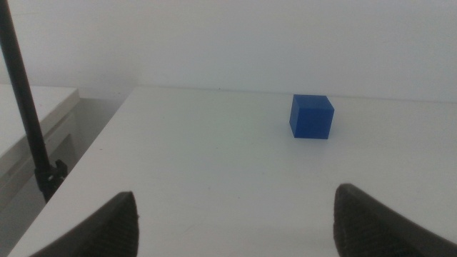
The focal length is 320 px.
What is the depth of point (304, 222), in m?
0.341
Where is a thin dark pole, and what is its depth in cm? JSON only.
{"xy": [28, 115], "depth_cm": 43.6}
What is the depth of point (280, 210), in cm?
35.6
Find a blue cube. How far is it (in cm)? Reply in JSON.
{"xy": [312, 116], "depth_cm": 46.7}
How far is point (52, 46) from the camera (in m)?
0.624
